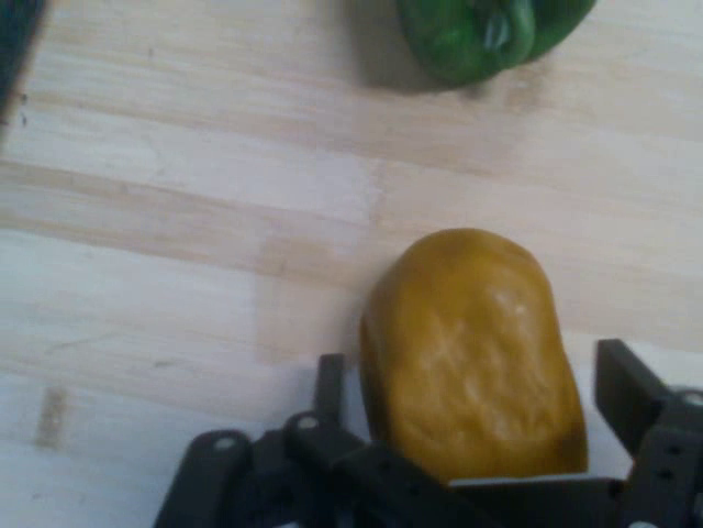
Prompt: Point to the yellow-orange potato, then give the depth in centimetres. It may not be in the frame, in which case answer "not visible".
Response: column 472, row 342, 16.6 centimetres

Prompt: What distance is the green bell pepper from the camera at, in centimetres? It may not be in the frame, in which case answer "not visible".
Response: The range from the camera to the green bell pepper is 20.8 centimetres.

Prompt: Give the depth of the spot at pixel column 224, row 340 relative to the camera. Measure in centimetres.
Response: From the lens, the spot at pixel column 224, row 340 is about 22.3 centimetres away.

